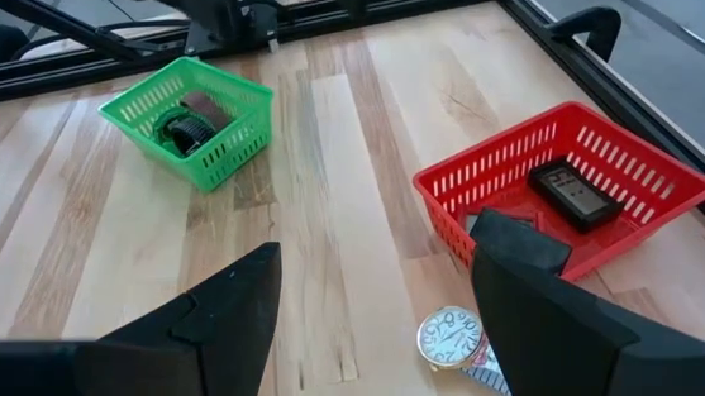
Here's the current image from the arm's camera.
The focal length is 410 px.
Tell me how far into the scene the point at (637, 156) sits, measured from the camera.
0.292 metres
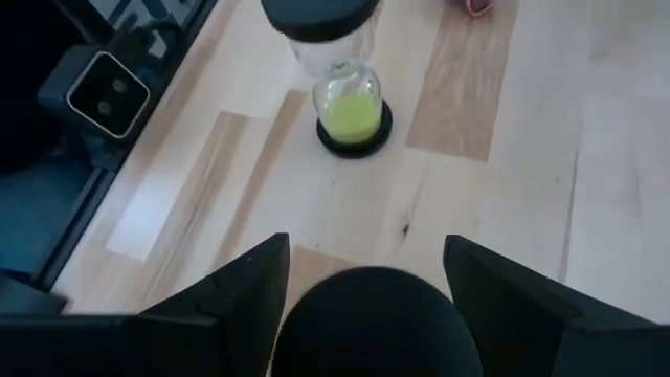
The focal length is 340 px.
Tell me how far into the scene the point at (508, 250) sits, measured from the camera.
0.169 metres
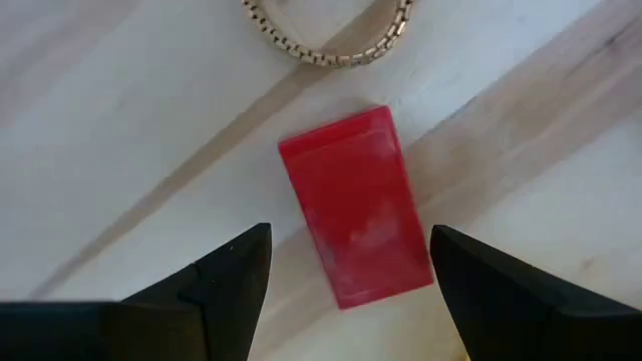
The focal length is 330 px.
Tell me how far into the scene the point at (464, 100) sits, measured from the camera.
0.109 metres
